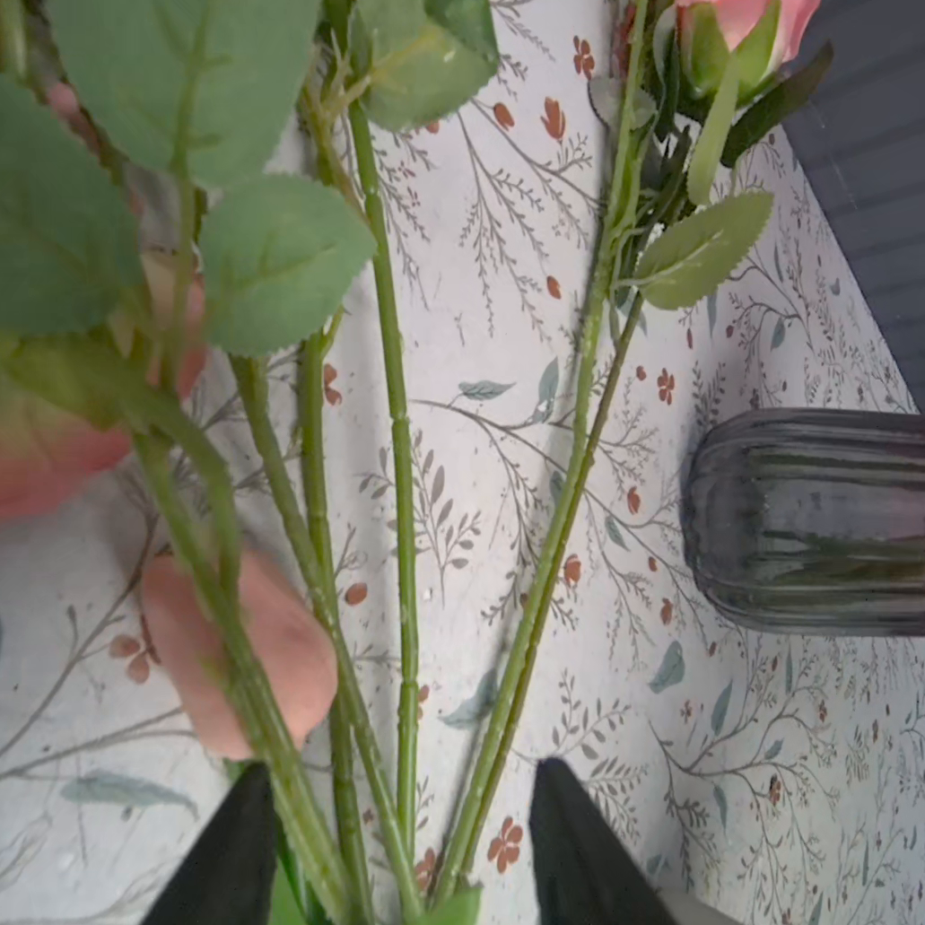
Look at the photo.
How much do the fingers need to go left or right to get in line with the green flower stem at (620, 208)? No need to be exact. 9 cm right
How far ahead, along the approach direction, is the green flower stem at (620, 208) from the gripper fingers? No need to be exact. 21 cm
